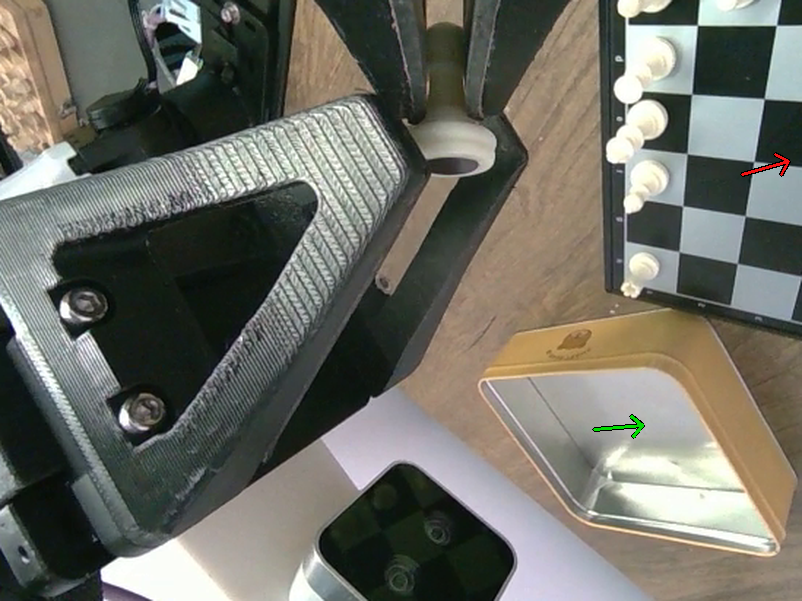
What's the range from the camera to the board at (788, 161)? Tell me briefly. In this image, the depth of the board at (788, 161) is roughly 26.6 cm.
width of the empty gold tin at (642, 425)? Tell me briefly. Side to side, the width of the empty gold tin at (642, 425) is about 22.1 cm.
